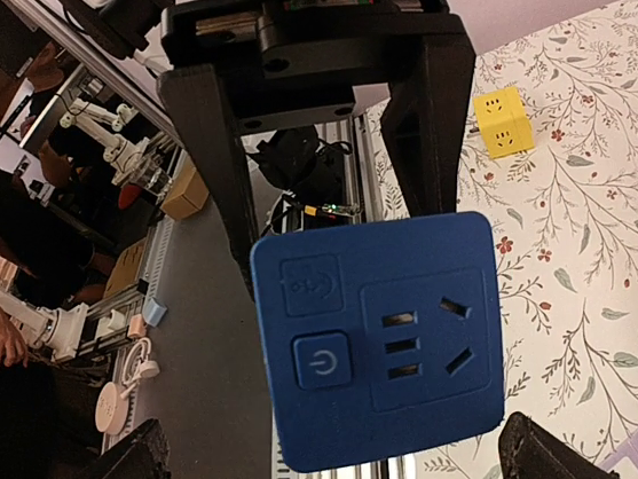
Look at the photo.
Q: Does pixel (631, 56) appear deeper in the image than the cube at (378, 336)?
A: yes
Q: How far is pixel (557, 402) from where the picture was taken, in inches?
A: 10.8 in
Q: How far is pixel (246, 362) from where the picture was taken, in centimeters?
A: 50.6 cm
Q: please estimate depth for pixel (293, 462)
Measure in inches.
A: 3.3 in
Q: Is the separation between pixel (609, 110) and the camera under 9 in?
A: no
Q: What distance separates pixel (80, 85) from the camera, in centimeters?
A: 78.7 cm
